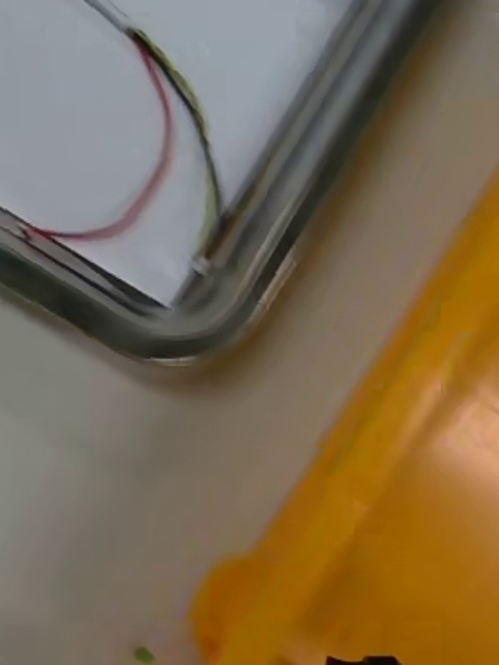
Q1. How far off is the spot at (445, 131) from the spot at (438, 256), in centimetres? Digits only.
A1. 5.2

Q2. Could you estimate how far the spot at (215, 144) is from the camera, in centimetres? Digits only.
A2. 28.2

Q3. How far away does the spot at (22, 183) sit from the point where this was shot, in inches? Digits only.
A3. 10.5

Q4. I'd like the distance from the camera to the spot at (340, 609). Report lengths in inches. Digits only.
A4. 11.7

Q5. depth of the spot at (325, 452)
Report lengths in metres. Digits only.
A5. 0.293

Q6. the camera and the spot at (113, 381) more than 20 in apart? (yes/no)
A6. No

